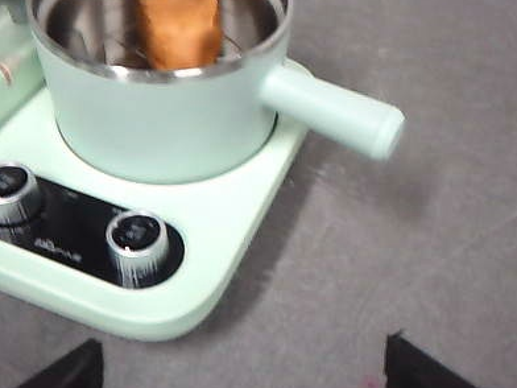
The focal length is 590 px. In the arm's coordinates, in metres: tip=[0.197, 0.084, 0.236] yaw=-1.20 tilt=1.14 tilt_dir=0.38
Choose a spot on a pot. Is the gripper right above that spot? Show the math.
Pot: at (165, 118)
Where the gripper would land: below the picture
Error right in the picture ~ -0.046 m
Error up in the picture ~ 0.202 m
Picture right, in the arm's axes = (cos(yaw), sin(yaw)) = (cos(-1.20), sin(-1.20)) = (0.362, -0.932)
Picture up, in the arm's axes = (-sin(yaw), cos(yaw)) = (0.932, 0.362)
Move = error right * picture right + error up * picture up = -0.046 * (0.362, -0.932) + 0.202 * (0.932, 0.362) = (0.172, 0.116) m
Target = tip + move = (0.197, 0.084) + (0.172, 0.116) = (0.369, 0.200) m
Length of the move = sqrt(0.172**2 + 0.116**2) = 0.207 m
Lined up (within 0.02 m)? 0.207 >= 0.02, so no
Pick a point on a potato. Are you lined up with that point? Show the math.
Potato: at (176, 27)
Where the gripper would land: below the picture
Error right in the picture ~ -0.042 m
Error up in the picture ~ 0.259 m
Picture right, in the arm's axes = (cos(yaw), sin(yaw)) = (cos(-1.20), sin(-1.20)) = (0.362, -0.932)
Picture up, in the arm's axes = (-sin(yaw), cos(yaw)) = (0.932, 0.362)
Move = error right * picture right + error up * picture up = -0.042 * (0.362, -0.932) + 0.259 * (0.932, 0.362) = (0.226, 0.133) m
Target = tip + move = (0.197, 0.084) + (0.226, 0.133) = (0.423, 0.217) m
Length of the move = sqrt(0.226**2 + 0.133**2) = 0.262 m
Lined up (within 0.02 m)? 0.262 >= 0.02, so no
